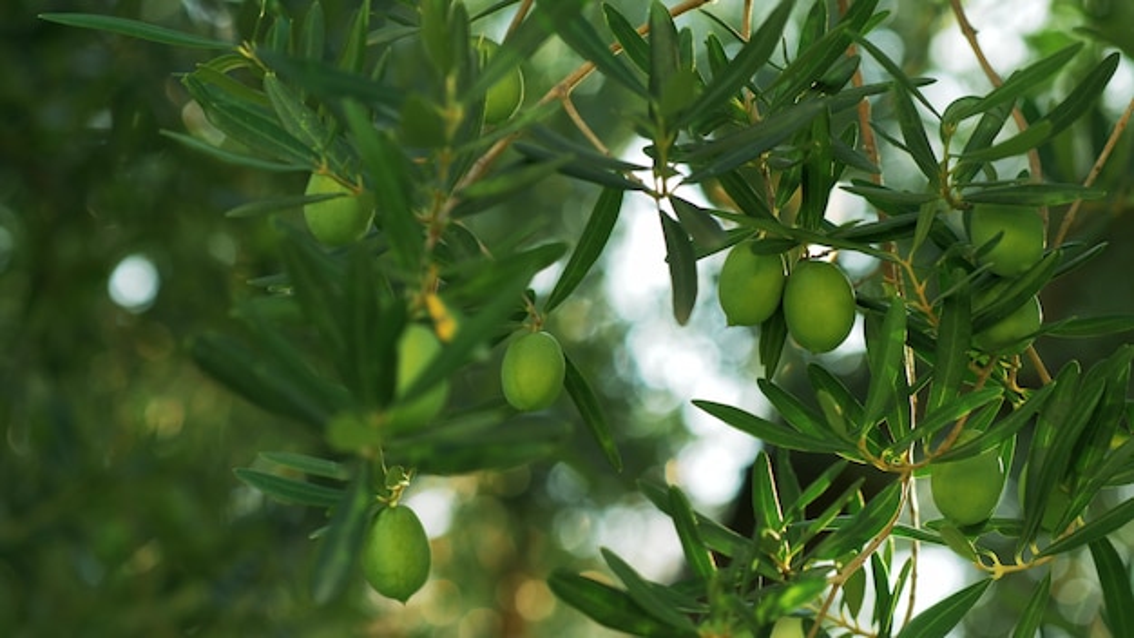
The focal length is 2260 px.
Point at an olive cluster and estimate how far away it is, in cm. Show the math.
Pixel: (792, 292)
Edge pixels: (721, 272), (854, 319)
Apparent span = sqrt((854 - 721)^2 + (319 - 272)^2) = 141 px
Physical span: about 3.6 cm
Distance from the camera = focal length * physical span / apparent span = 2260 * 3.6 / 141 = 57.7 cm
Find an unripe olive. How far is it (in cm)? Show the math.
Pixel: (408, 374)
Edge pixels: (412, 428), (421, 325)
Apparent span = sqrt((421 - 412)^2 + (428 - 325)^2) = 103 px
Physical span: about 2.1 cm
Distance from the camera = focal length * physical span / apparent span = 2260 * 2.1 / 103 = 46.1 cm
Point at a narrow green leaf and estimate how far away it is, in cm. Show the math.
Pixel: (134, 29)
Edge pixels: (40, 13), (232, 46)
Apparent span = sqrt((232 - 40)^2 + (46 - 13)^2) = 195 px
Physical span: about 5.1 cm
Distance from the camera = focal length * physical span / apparent span = 2260 * 5.1 / 195 = 59.1 cm
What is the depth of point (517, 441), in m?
0.451
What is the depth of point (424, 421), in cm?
45.6
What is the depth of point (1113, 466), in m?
0.568
